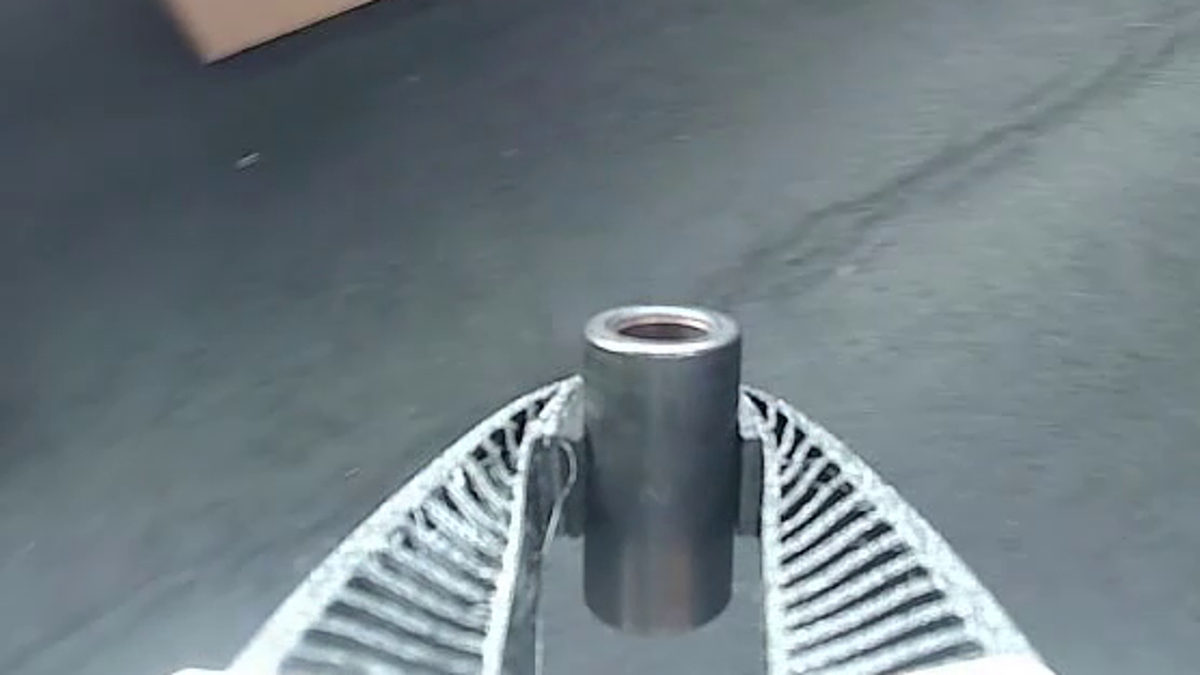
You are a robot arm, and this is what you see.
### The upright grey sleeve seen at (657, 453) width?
2.0 cm

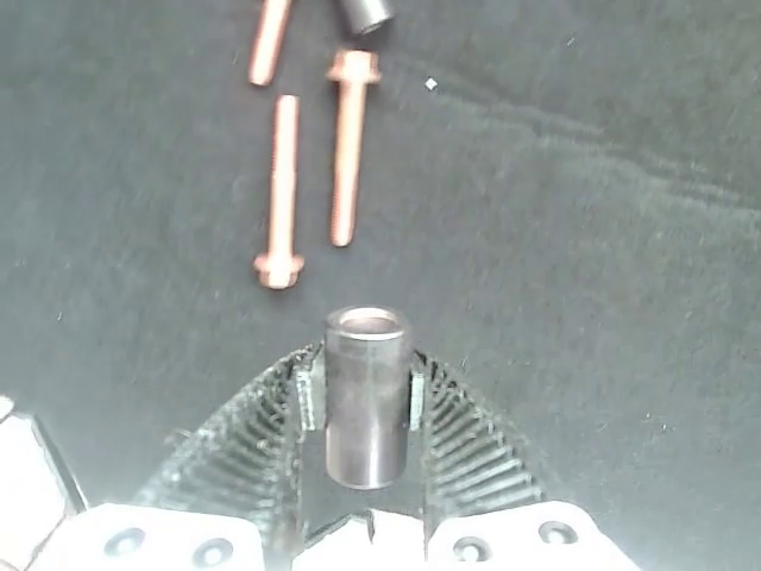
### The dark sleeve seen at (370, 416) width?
1.9 cm

